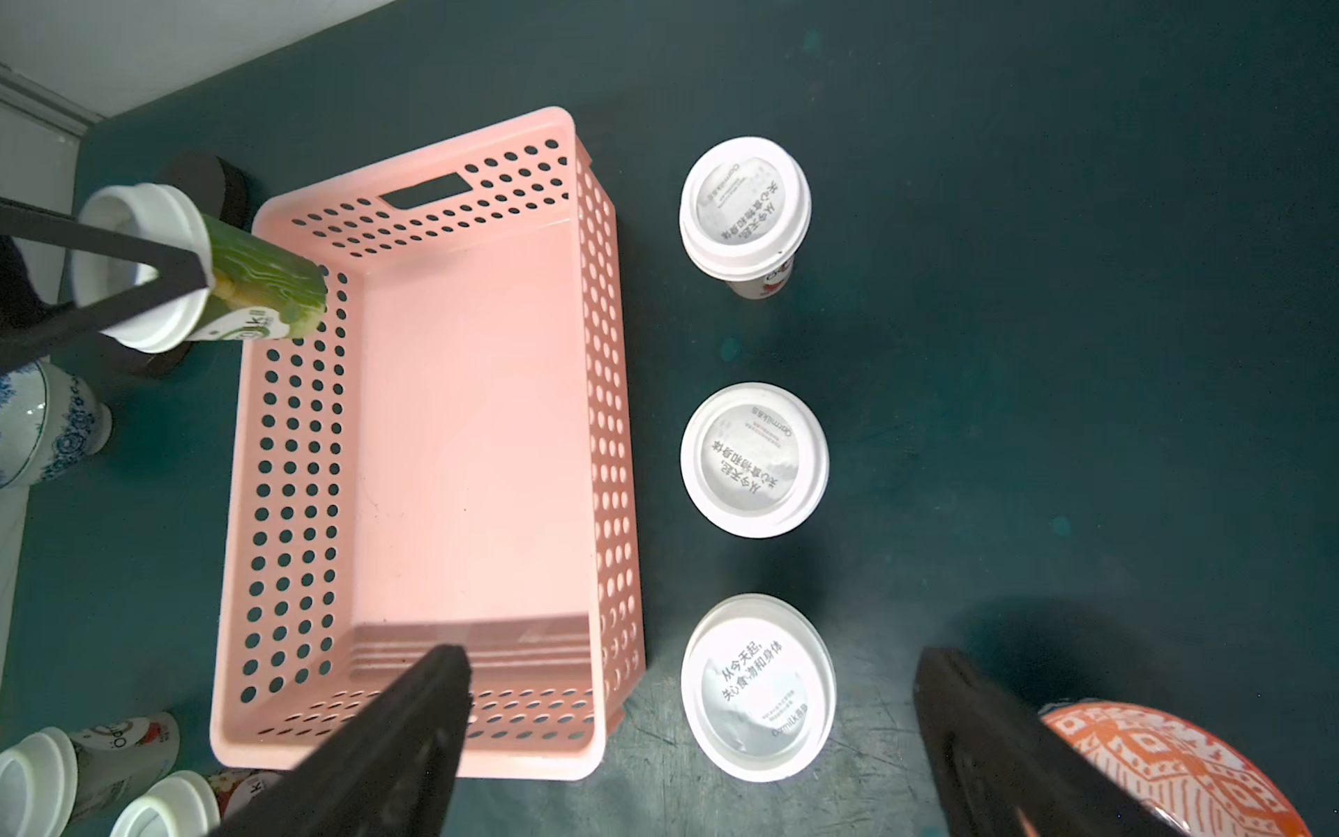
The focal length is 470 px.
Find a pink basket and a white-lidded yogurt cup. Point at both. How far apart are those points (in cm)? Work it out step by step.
Pink basket: pixel (429, 515), depth ≈ 35.9 cm
White-lidded yogurt cup: pixel (746, 207), depth ≈ 25.5 cm
Gap in the image plane ≈ 28.9 cm
Depth gap = 35.9 - 25.5 = 10.4 cm
Total distance = √(gap in the image plane² + depth gap²) = √(28.9² + 10.4²) = 30.7 cm
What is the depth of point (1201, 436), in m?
0.248
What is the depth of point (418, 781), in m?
0.082
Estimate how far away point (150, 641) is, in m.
0.413
